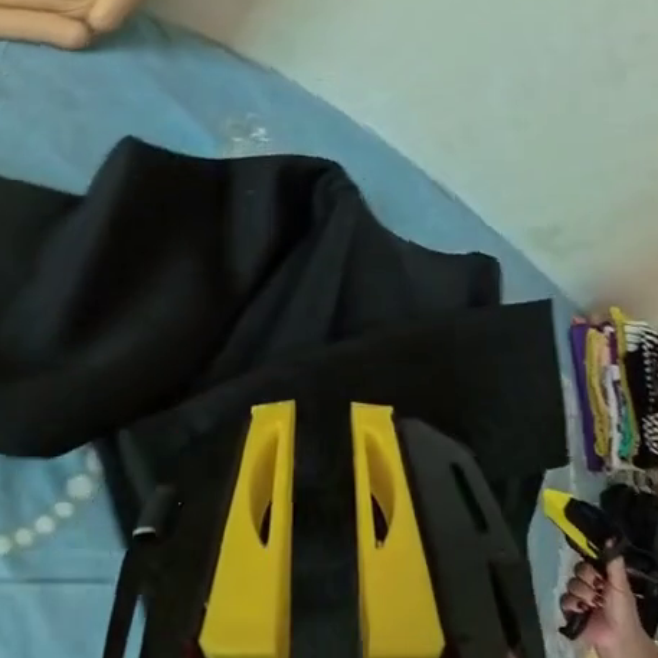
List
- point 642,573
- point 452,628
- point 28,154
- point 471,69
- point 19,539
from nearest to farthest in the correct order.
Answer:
point 452,628 → point 19,539 → point 28,154 → point 471,69 → point 642,573

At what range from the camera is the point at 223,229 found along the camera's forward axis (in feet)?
1.044

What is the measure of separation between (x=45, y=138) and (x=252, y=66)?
306mm

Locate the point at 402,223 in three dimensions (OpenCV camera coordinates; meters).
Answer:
(0.102, -0.150, 0.571)

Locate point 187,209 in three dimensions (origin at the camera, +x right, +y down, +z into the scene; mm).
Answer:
(-104, -93, 295)

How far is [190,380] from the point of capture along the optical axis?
0.267m

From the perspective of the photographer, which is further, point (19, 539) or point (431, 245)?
point (431, 245)

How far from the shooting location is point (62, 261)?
0.224 meters

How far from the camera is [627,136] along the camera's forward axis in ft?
1.998

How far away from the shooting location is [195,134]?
38.2cm

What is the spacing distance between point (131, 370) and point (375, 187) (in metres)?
0.429

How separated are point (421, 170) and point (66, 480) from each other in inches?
26.86

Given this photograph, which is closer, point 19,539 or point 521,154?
point 19,539

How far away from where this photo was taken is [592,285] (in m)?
1.175

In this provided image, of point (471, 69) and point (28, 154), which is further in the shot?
point (471, 69)

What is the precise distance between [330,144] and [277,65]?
138 millimetres

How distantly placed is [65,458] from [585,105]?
32.38 inches

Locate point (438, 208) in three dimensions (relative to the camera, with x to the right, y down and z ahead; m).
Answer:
(0.183, -0.210, 0.679)

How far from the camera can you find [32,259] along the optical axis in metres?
0.225

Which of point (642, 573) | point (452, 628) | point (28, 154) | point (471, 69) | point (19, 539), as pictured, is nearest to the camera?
point (452, 628)

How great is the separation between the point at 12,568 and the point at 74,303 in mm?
164

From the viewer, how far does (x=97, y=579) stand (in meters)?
0.194

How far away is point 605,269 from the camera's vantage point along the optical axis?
1.085 metres
